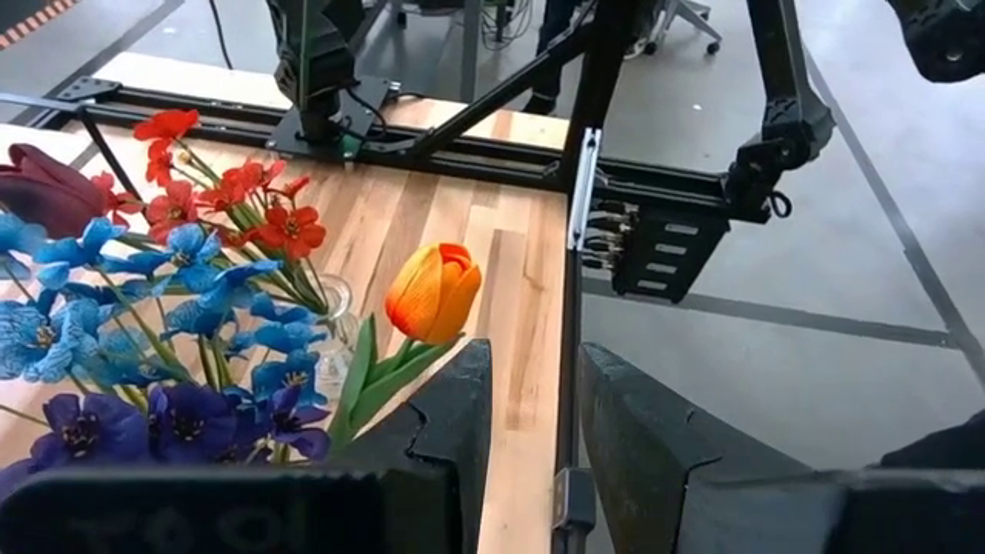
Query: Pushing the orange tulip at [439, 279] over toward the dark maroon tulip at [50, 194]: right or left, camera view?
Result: left
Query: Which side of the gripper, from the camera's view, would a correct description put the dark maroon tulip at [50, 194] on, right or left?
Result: left
